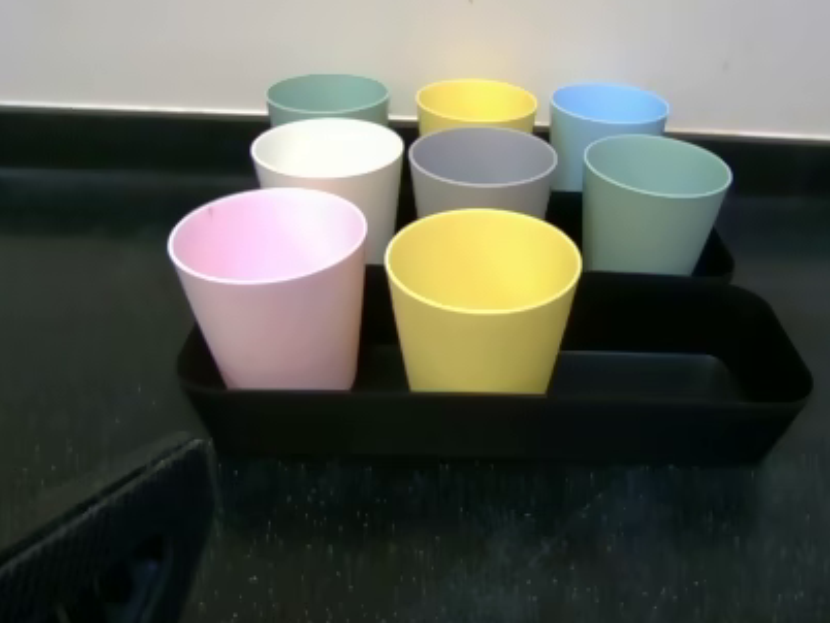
Prompt: As a shutter curtain closes across the frame starting from the right, which is hidden last, the yellow cup seen at [482, 267] or the pink cup seen at [267, 248]?
(A) the yellow cup (B) the pink cup
Response: B

Prompt: If the black tray seen at [676, 349] swapped spots with whatever lies at the centre of the frame, would the centre item head left or right?
(A) right (B) left
Response: A

Prompt: Someone directly in front of the camera, looking back at it, wants to face the pink cup seen at [267, 248]. Should they turn right or left?
(A) left (B) right
Response: B

Prompt: Should a rope on the black tray seen at [676, 349] be pulled rightwards to centre it in the frame?
(A) no (B) yes
Response: A

